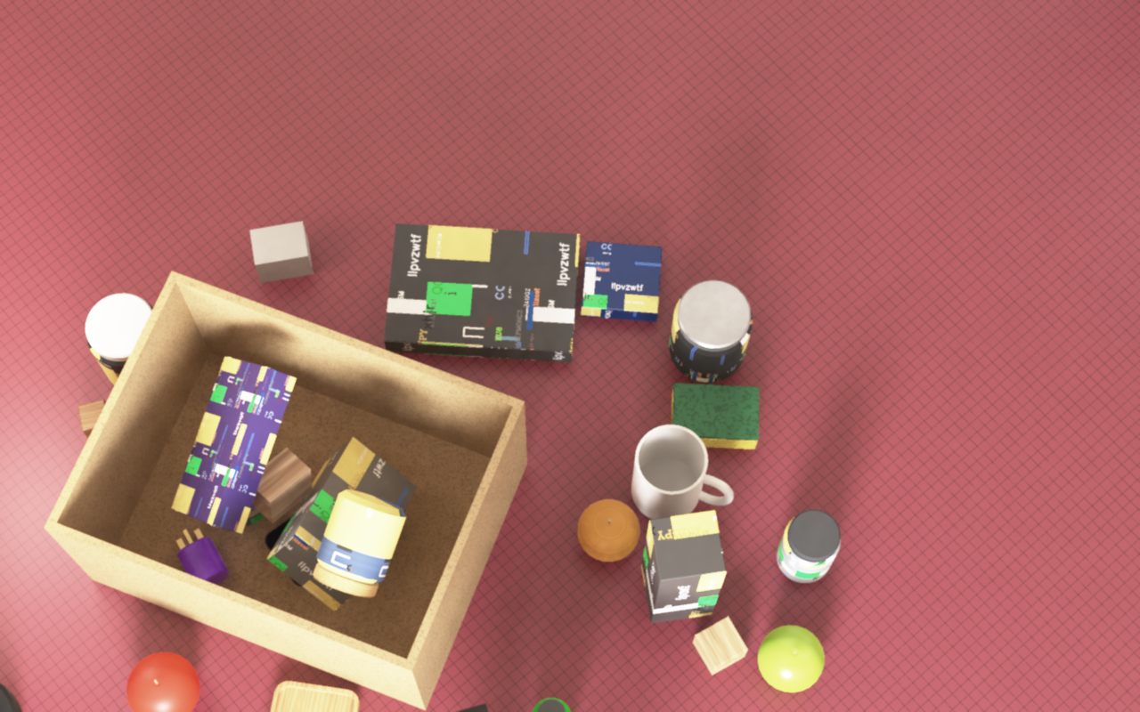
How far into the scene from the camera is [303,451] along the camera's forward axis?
2.215m

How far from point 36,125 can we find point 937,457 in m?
1.142

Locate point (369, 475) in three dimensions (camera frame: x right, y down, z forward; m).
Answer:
(-0.217, 0.130, 2.111)

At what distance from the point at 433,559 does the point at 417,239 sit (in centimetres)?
37.6

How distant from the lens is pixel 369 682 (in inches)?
82.09

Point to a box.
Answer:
(682, 566)

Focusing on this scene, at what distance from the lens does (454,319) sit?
2.239 metres

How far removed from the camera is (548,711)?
2.026 m

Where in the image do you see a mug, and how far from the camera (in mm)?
(673, 470), 2210 mm

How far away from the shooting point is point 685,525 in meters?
1.987

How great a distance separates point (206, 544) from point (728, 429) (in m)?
0.593

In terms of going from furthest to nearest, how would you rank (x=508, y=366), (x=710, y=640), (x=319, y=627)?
(x=508, y=366), (x=710, y=640), (x=319, y=627)

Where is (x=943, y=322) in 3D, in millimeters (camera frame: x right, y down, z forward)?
(437, -39, 2279)

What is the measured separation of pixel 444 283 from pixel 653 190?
0.281 metres

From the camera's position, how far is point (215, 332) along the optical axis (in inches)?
85.43

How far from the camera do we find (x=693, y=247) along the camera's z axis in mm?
2310

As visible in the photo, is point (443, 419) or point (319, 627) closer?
point (319, 627)

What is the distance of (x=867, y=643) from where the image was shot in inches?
84.55

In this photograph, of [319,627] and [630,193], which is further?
[630,193]
